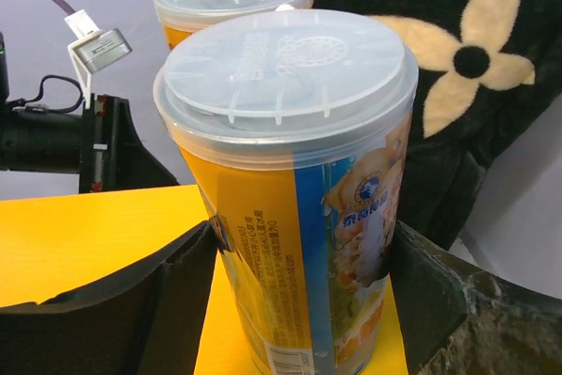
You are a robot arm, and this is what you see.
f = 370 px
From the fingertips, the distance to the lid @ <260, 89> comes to 7.9 cm.
